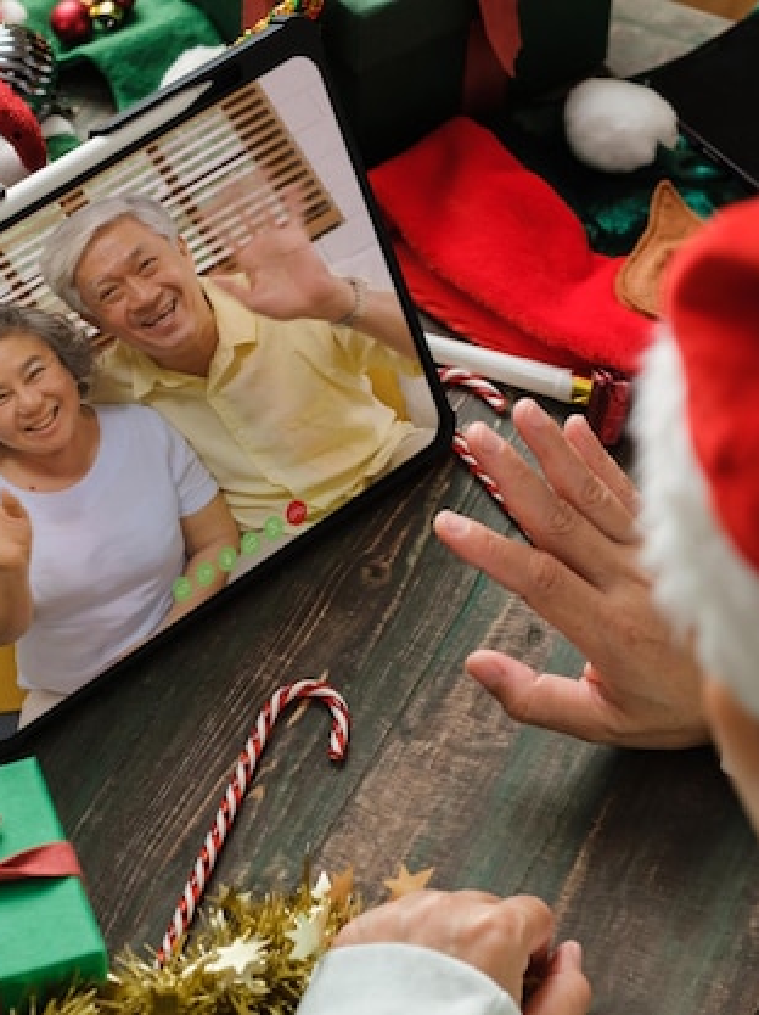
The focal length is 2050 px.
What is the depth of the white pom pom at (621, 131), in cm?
148.7
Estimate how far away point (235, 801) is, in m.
1.180
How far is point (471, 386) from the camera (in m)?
1.380
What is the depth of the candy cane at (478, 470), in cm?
133.4
